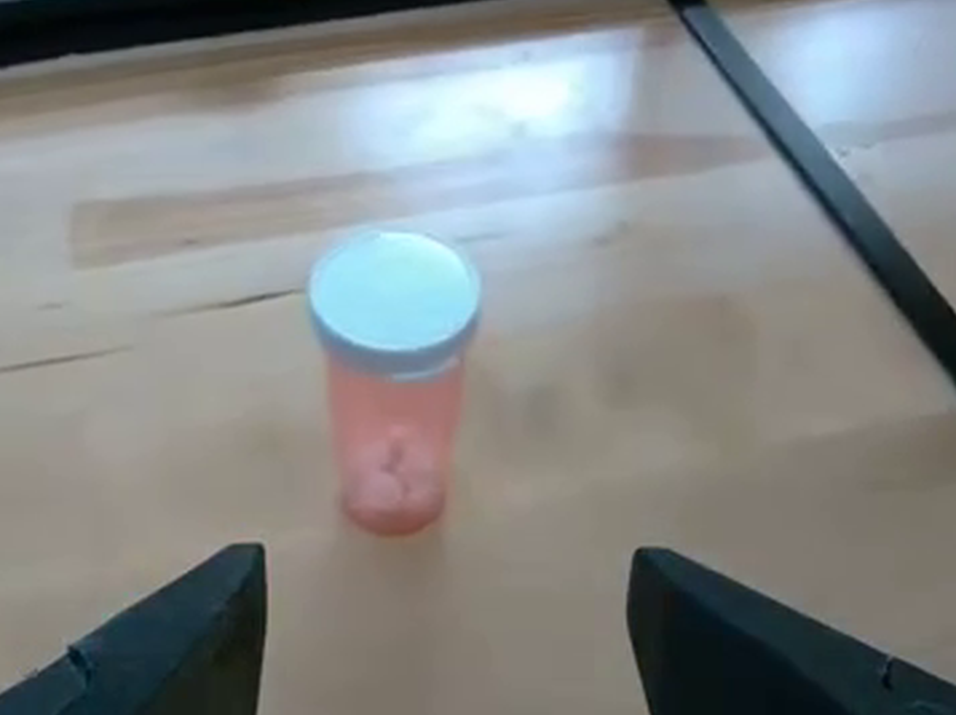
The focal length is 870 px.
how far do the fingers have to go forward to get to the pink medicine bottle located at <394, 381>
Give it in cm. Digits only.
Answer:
2.8
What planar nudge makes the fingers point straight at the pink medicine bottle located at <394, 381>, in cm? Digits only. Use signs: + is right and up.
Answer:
-0.9, +1.9
